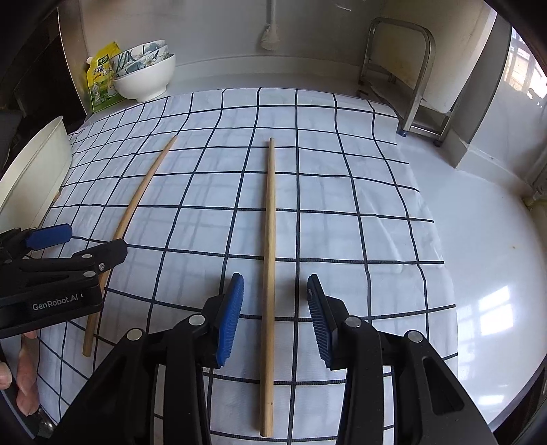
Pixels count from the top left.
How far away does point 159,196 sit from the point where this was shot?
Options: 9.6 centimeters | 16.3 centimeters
16.3 centimeters
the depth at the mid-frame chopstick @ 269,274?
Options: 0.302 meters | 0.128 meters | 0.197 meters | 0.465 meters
0.128 meters
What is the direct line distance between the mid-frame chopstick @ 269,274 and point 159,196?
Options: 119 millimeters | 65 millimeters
119 millimeters
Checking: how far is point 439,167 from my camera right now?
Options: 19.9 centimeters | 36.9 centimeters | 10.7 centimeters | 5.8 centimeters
19.9 centimeters
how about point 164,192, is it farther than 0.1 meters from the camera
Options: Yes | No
Yes
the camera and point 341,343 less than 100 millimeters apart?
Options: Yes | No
Yes
